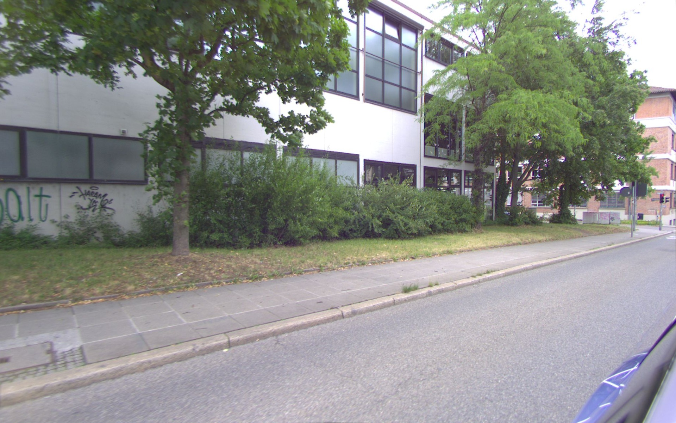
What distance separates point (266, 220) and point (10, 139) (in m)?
6.59

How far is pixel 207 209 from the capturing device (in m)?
9.52

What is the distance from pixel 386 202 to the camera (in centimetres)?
1412

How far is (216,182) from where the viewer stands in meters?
9.35

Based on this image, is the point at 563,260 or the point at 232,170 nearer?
the point at 232,170

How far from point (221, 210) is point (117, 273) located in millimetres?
4101

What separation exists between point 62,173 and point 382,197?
10.2 m

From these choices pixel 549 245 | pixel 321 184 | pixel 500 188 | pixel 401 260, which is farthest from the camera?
pixel 500 188

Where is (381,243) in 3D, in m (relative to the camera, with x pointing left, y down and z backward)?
(-1.47, 1.06, -10.71)

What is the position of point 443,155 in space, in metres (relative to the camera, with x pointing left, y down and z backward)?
(-6.65, -3.01, -21.21)

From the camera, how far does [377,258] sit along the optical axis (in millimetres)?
8597

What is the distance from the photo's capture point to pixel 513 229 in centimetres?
1843

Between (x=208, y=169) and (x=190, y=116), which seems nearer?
(x=190, y=116)

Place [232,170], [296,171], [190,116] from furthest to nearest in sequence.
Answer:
[296,171], [232,170], [190,116]

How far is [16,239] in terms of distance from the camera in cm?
843

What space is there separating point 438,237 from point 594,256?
5.17 m

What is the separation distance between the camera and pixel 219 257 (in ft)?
22.9

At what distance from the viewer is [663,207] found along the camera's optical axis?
42364mm

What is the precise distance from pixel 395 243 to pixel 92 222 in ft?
28.9

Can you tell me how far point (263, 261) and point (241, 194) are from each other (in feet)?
10.4

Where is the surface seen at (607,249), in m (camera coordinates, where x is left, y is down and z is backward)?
(-11.03, 1.61, -14.10)

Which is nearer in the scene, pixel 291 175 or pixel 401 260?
pixel 401 260

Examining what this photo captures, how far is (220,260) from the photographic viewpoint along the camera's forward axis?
272 inches
